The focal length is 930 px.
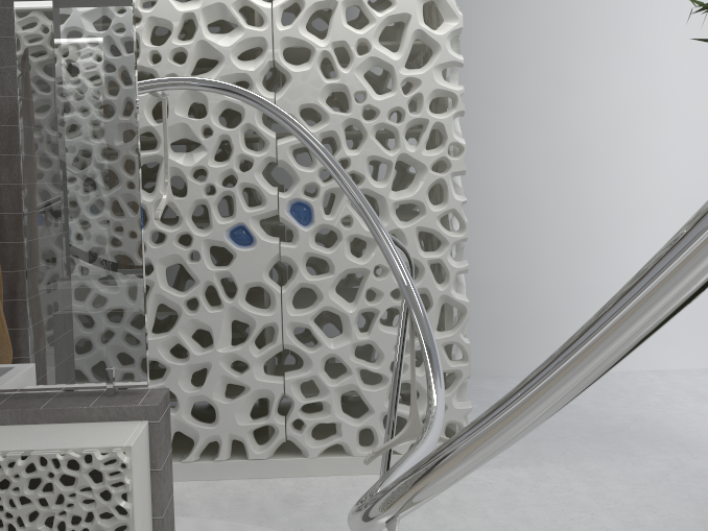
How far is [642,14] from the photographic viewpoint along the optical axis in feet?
23.3

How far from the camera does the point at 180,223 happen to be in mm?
4878

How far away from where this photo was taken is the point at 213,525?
156 inches

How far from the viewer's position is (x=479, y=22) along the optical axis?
706 centimetres

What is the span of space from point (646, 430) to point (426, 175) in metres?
2.20

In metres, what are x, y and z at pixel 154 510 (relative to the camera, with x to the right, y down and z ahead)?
(-0.55, 0.67, 2.57)

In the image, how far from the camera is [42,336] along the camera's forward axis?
2635 millimetres

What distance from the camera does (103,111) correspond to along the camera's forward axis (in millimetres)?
2581

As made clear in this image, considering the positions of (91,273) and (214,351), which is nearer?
(91,273)

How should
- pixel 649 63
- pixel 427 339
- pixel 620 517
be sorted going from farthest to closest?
pixel 649 63 > pixel 620 517 > pixel 427 339

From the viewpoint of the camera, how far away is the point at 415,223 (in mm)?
4910

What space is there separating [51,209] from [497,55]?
511cm

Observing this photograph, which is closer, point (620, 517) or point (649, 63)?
point (620, 517)

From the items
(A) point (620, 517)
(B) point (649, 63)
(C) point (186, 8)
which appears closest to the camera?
(A) point (620, 517)

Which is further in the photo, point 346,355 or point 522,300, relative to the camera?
point 522,300

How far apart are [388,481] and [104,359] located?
2.88 feet

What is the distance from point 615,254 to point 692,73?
1518 millimetres

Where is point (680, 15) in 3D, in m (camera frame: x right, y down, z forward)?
(2.52, -1.94, 7.12)

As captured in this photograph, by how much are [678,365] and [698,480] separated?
8.87 ft

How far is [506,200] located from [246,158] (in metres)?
2.92

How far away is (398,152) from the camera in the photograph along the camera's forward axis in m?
4.87

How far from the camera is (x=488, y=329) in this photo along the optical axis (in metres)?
7.30

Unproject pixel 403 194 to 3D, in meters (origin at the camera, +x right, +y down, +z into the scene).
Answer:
(0.26, -0.38, 4.91)
